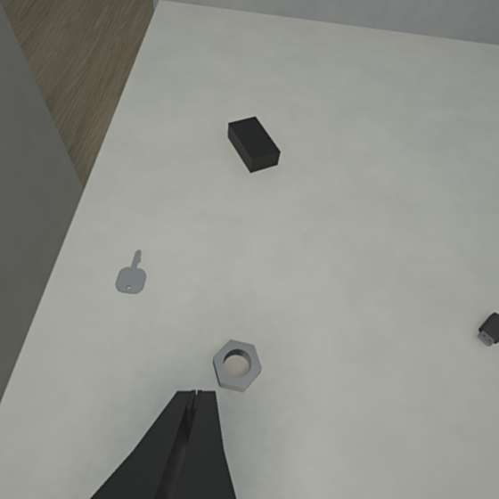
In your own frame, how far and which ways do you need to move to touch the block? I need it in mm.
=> Right 29 millimeters; up 159 millimeters; forward 320 millimeters
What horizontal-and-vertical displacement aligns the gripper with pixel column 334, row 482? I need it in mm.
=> Right 93 millimeters; down 137 millimeters
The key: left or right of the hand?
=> Left
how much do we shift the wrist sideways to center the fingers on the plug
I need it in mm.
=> Right 269 millimeters
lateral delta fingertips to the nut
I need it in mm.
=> Right 18 millimeters
